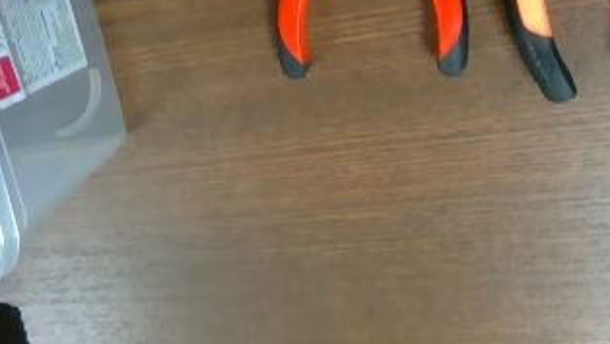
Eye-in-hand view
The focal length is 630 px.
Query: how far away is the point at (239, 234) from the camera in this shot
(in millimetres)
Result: ~295 mm.
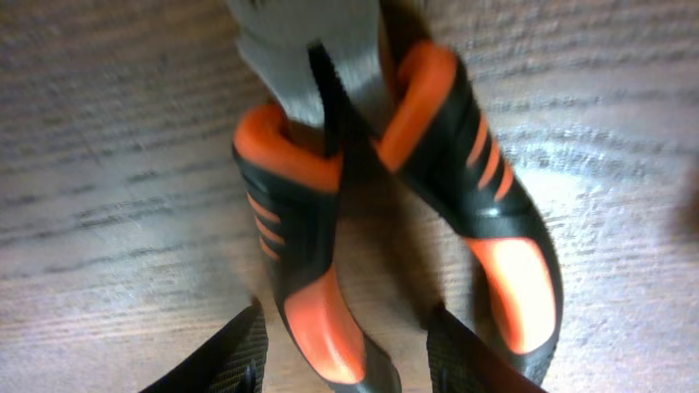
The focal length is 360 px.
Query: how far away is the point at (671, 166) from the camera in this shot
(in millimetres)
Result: ~68 mm.
